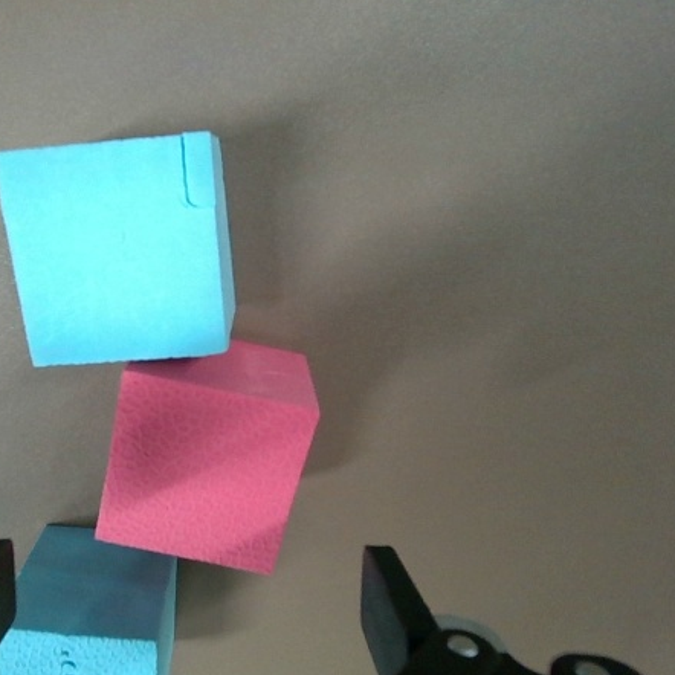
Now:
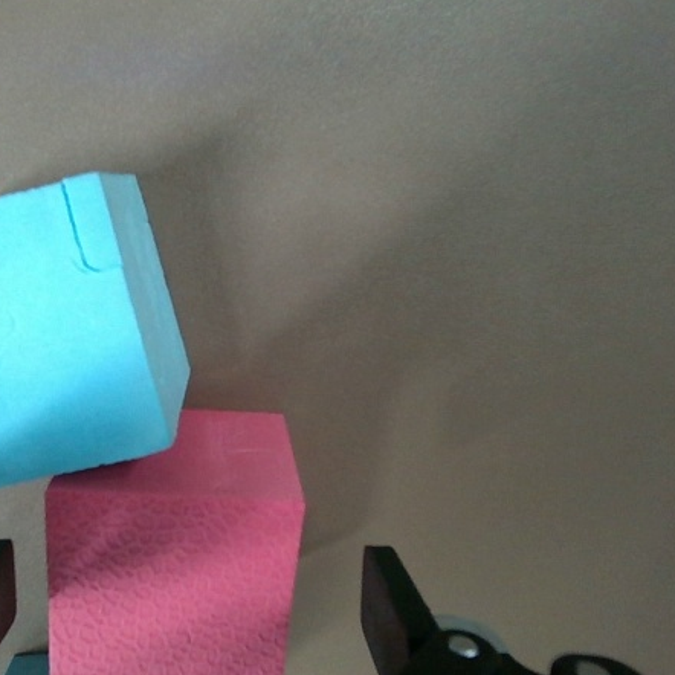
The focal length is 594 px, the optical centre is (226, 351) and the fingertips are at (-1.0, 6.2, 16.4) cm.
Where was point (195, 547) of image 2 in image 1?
[230, 433]
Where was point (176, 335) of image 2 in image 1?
[231, 273]
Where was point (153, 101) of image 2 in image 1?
[243, 79]
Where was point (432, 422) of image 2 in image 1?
[426, 381]
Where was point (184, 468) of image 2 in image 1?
[227, 375]
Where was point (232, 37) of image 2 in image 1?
[317, 37]
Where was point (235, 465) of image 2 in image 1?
[267, 380]
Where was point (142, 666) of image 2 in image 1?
[171, 523]
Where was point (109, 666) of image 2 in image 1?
[145, 519]
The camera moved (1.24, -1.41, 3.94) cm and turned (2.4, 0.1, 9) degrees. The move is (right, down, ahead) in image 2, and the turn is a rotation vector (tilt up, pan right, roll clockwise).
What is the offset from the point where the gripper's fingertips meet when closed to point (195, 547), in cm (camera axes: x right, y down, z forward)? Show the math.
In image 1: (230, 433)
Lens distortion: small
Corrected for the turn = (230, 433) rotated by (-2.4, -0.1, -9) degrees = (244, 457)
Disparity in y = 457 - 547 = -90 px
Pixels from centre = 457 - 351 = 106 px
Depth = (focal length * move down - pixels from centre * move ahead) / disparity = (594 * (-1.41) - 106 * 3.94) / (-90) = (-837.54 - 417.64) / (-90) = -1255.18 / (-90) = 13.9 cm
Right of the camera = (x - centre x) * depth / focal length = (195 - 226) * 13.9 / 594 = -0.7 cm
Down from the camera = (y - centre y) * depth / focal length = (547 - 351) * 13.9 / 594 = 4.6 cm
Offset = (right, down, depth) - fingertips = (-0.7, 4.6, 13.9) - (-1.0, 6.2, 16.4) = (0.3, -1.6, -2.5) cm
Would the fingertips close on that exact spot? maybe
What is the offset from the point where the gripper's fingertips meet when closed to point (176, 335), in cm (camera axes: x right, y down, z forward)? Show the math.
In image 1: (231, 273)
Lens distortion: small
Corrected for the turn = (231, 273) rotated by (-2.4, -0.1, -9) degrees = (220, 298)
Disparity in x = 220 - 176 = 44 px
Pixels from centre = 220 - 226 = -6 px
Depth = (focal length * move right - pixels from centre * move ahead) / disparity = (594 * 1.24 - (-6) * 3.94) / 44 = (736.56 - (-23.64)) / 44 = 760.2 / 44 = 17.3 cm
Right of the camera = (x - centre x) * depth / focal length = (176 - 226) * 17.3 / 594 = -1.5 cm
Down from the camera = (y - centre y) * depth / focal length = (335 - 351) * 17.3 / 594 = -0.5 cm
Offset = (right, down, depth) - fingertips = (-1.5, -0.5, 17.3) - (-1.0, 6.2, 16.4) = (-0.5, -6.7, 0.9) cm
Would the fingertips close on that exact spot? no
